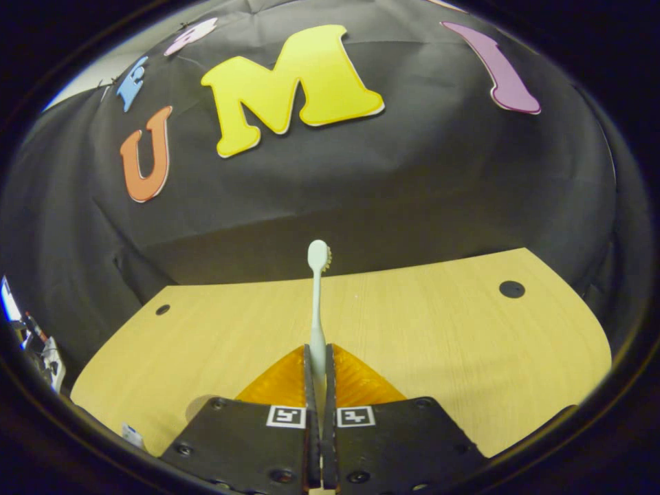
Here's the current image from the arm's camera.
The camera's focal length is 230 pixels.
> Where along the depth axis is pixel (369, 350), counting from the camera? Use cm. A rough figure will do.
27 centimetres
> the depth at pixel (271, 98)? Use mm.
350 millimetres
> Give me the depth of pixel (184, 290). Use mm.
572 millimetres
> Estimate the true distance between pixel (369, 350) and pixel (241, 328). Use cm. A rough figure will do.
24 centimetres
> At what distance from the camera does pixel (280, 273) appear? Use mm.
532 millimetres
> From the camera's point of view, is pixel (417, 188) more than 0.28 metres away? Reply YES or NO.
YES
